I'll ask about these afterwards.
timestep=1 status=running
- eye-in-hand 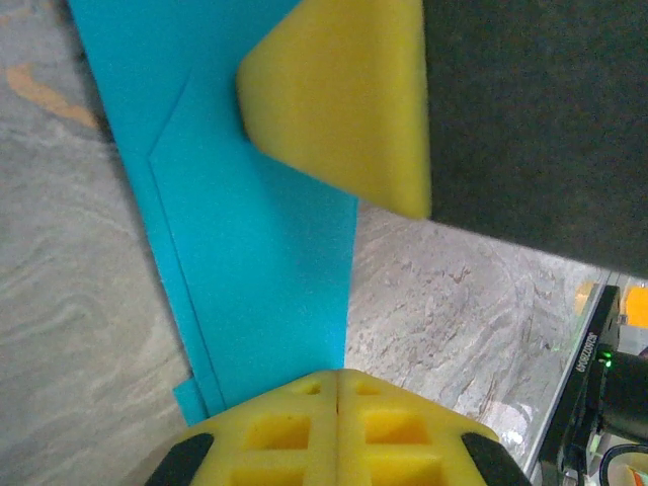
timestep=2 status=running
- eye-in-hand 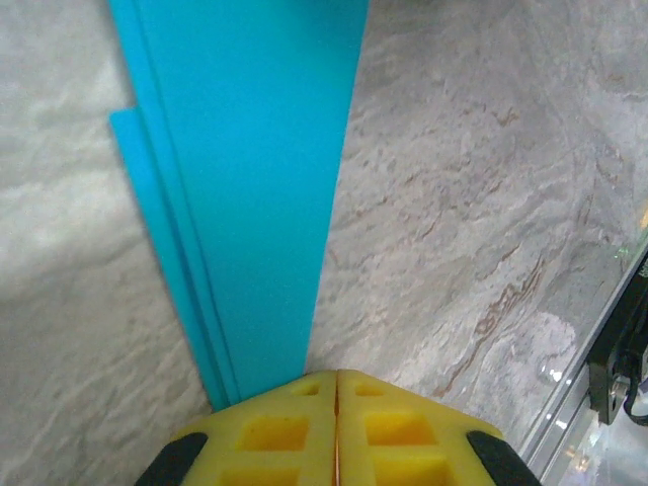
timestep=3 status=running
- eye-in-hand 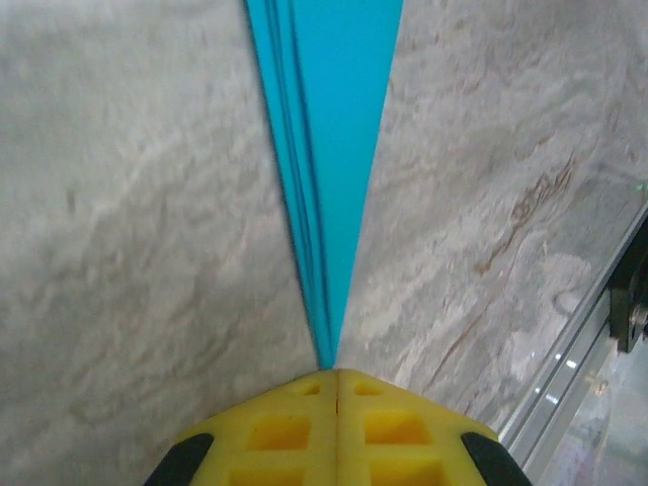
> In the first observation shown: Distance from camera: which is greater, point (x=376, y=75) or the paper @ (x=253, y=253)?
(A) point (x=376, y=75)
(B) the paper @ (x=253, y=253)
B
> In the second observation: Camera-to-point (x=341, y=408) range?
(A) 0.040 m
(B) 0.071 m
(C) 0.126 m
B
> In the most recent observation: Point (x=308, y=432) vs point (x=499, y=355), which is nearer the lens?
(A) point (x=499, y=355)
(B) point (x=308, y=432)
B
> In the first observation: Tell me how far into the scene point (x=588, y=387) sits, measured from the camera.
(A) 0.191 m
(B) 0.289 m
B
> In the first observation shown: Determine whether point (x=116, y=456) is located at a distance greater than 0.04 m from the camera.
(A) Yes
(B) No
A
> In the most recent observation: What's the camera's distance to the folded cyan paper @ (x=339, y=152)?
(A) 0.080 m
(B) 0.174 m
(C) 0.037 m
A
